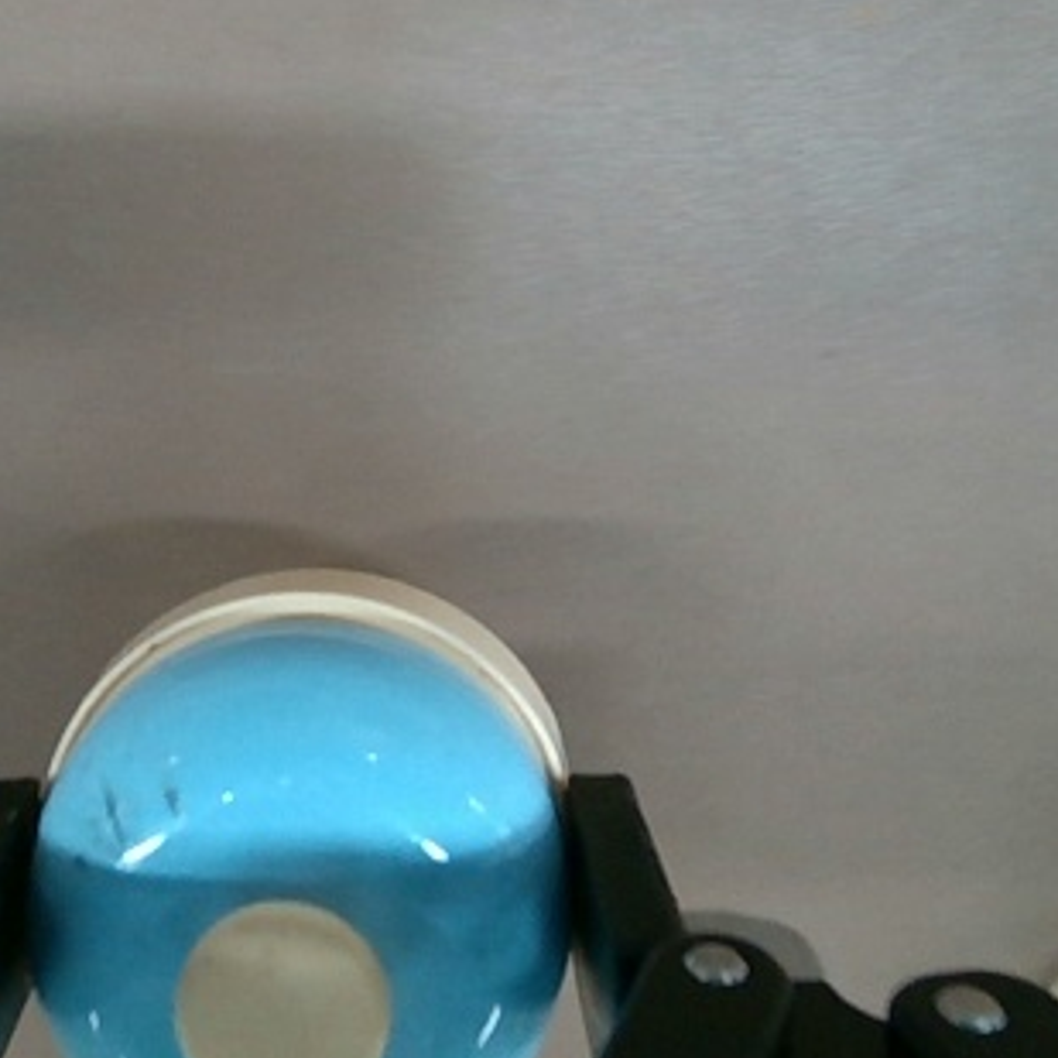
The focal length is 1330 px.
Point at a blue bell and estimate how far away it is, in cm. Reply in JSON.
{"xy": [299, 847], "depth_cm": 12.6}
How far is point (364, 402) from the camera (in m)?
0.192
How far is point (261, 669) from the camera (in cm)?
13.7
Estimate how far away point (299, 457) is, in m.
0.193
